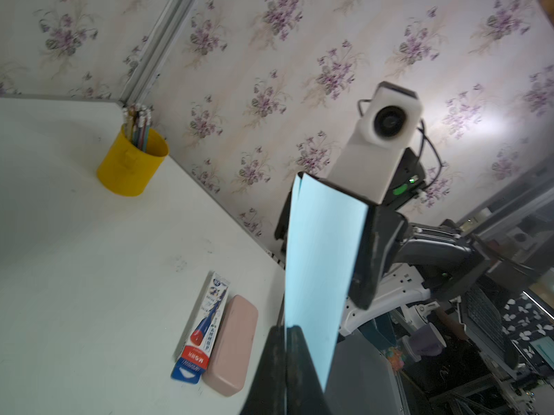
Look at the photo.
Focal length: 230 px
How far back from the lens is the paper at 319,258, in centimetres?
10.5 centimetres
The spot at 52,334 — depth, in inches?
12.2 inches
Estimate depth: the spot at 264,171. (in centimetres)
81.1 centimetres
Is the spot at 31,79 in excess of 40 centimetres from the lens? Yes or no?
yes
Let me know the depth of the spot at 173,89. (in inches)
29.9 inches
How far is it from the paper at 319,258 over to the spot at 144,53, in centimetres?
85.6 centimetres
